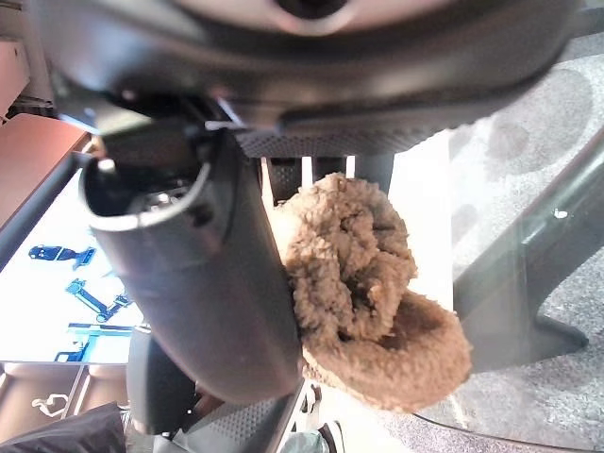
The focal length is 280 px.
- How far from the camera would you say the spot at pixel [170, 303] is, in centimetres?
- It's 6.4cm away.
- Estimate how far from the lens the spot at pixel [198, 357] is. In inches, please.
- It's roughly 2.9in from the lens.
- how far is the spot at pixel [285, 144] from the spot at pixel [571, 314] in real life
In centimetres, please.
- About 67.6cm.
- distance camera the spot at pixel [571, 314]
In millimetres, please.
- I'd say 508mm.
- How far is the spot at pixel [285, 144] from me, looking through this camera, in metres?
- The depth is 0.073m.
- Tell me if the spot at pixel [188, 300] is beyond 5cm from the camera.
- yes
